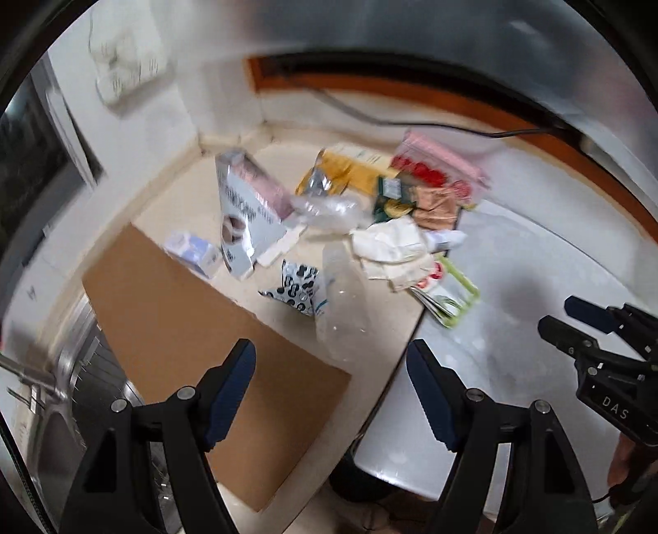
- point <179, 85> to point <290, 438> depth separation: 157 millimeters
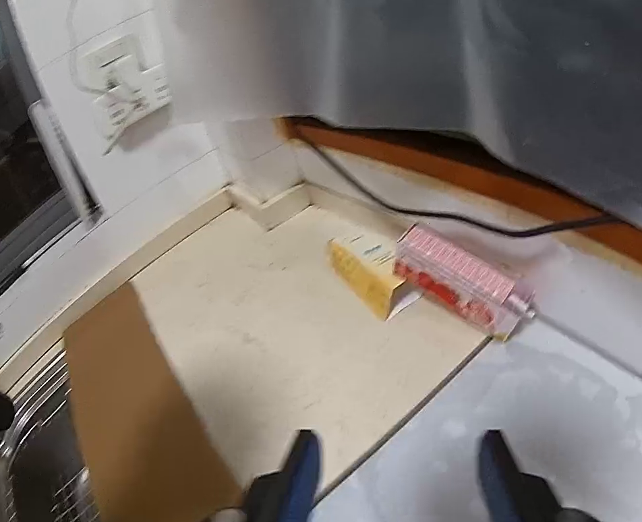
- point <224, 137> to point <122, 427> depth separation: 225 millimeters
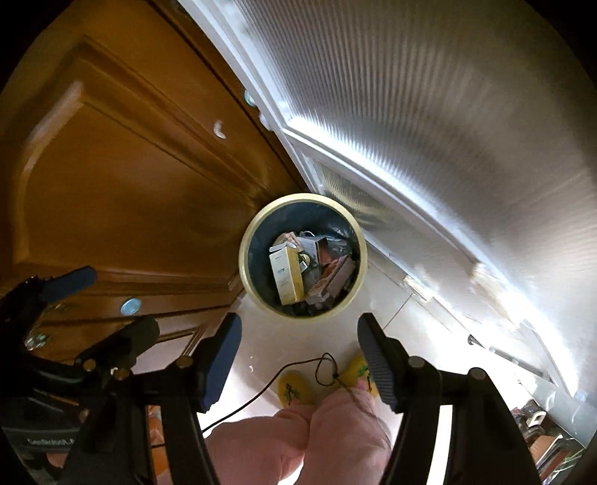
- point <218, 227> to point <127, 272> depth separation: 115 millimeters
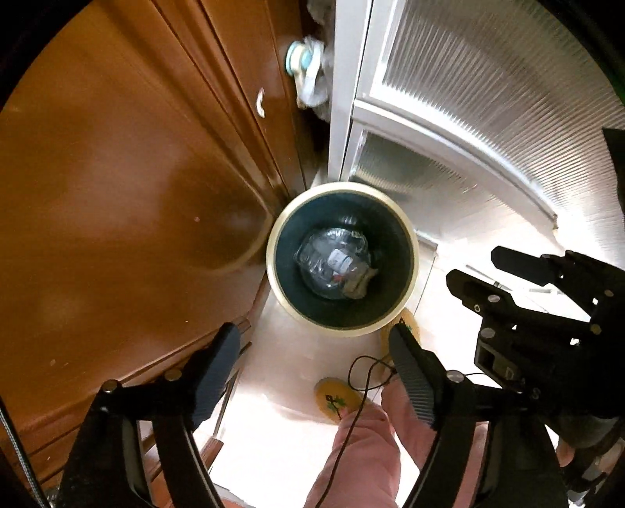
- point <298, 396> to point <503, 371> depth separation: 523 millimeters
